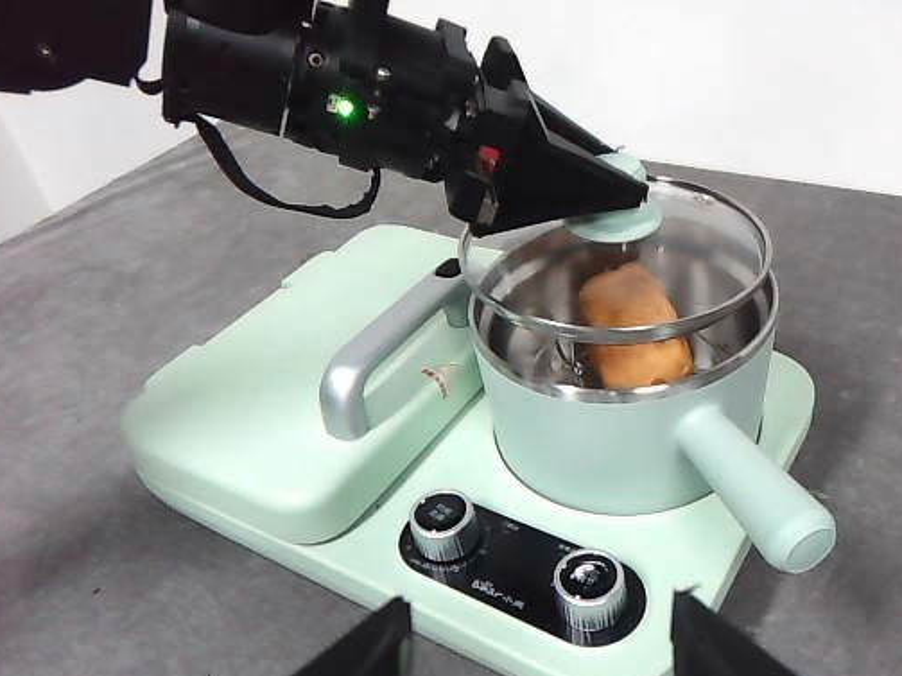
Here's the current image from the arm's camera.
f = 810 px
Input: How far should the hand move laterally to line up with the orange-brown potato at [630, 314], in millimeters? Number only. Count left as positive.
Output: -47
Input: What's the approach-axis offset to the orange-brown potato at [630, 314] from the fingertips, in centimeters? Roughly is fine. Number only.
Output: 29
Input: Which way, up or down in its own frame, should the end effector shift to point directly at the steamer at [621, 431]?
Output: down
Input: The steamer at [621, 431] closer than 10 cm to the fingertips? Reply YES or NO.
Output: NO
